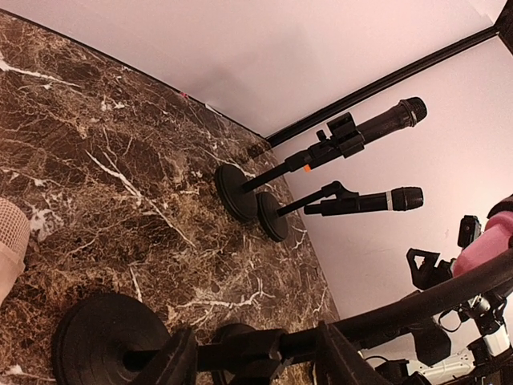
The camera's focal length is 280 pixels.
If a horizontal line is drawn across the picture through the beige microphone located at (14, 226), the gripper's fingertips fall below it.
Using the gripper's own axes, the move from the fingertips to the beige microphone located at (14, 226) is 139 mm to the left, 22 mm up and 37 mm forward.
